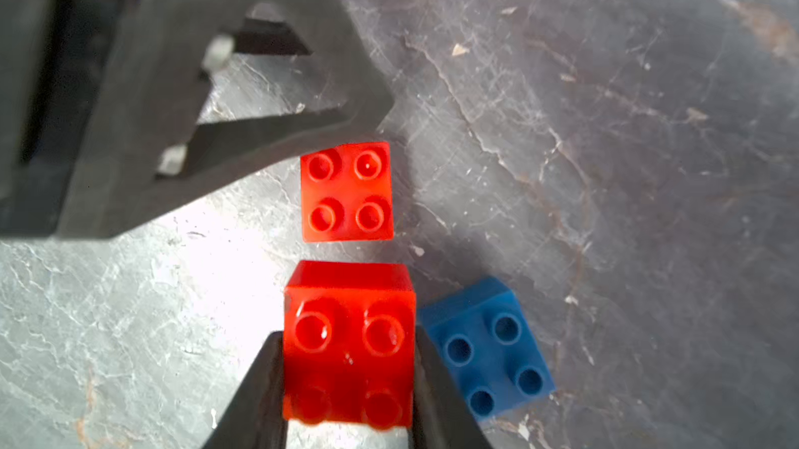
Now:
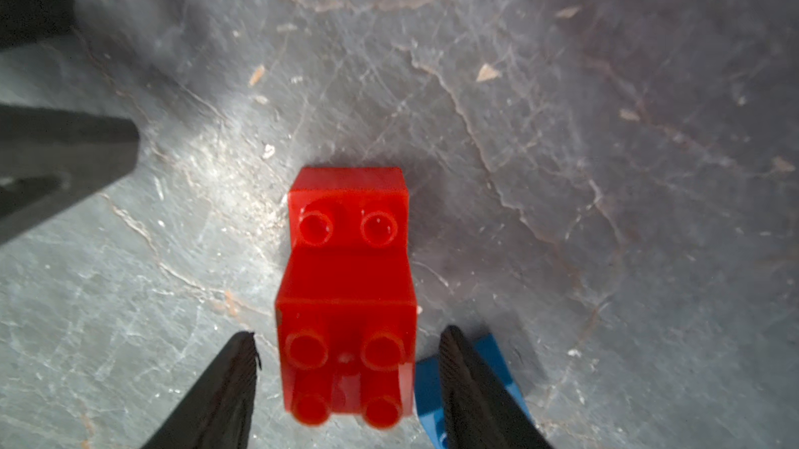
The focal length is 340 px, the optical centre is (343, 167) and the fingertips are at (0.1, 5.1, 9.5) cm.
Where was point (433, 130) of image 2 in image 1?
[423, 91]
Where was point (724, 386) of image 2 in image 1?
[729, 341]
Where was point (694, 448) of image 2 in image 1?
[727, 430]
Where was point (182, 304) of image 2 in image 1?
[212, 247]
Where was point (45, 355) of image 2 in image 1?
[73, 305]
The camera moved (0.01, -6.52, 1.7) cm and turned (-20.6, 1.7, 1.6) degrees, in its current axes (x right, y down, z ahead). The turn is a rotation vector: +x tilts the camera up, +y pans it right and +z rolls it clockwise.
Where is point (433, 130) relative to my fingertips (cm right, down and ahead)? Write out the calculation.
Same point in image 1: (423, 91)
Lens distortion: small
Corrected for the turn = (423, 91) rotated by (20.6, -1.7, -1.6) degrees = (420, -57)
Disparity in y = -57 − 130 = -187 px
Pixels from centre = -57 − 167 = -224 px
Depth = (focal length × move down − pixels from centre × move ahead) ÷ disparity = (340 × (-6.52) − (-224) × 1.7) ÷ (-187) = (-2216.8 − (-380.8)) ÷ (-187) = -1836 ÷ (-187) = 9.8 cm
Right of the camera = (x − centre x) × depth ÷ focal length = (433 − 343) × 9.8 ÷ 340 = 2.6 cm
Down from the camera = (y − centre y) × depth ÷ focal length = (130 − 167) × 9.8 ÷ 340 = -1.1 cm
Offset = (right, down, depth) − fingertips = (2.6, -1.1, 9.8) − (0.1, 5.1, 9.5) = (2.5, -6.2, 0.3) cm
Between the fingers? no
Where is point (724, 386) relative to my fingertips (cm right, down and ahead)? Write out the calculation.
Same point in image 1: (729, 341)
Lens distortion: small
Corrected for the turn = (729, 341) rotated by (20.6, -1.7, -1.6) degrees = (674, 194)
Disparity in y = 194 − 386 = -192 px
Pixels from centre = 194 − 167 = 27 px
Depth = (focal length × move down − pixels from centre × move ahead) ÷ disparity = (340 × (-6.52) − 27 × 1.7) ÷ (-192) = (-2216.8 − 45.9) ÷ (-192) = -2262.7 ÷ (-192) = 11.8 cm
Right of the camera ≈ 13.3 cm
Down from the camera ≈ 7.2 cm
Offset = (right, down, depth) − fingertips = (13.3, 7.2, 11.8) − (0.1, 5.1, 9.5) = (13.2, 2.1, 2.3) cm
Between the fingers? no
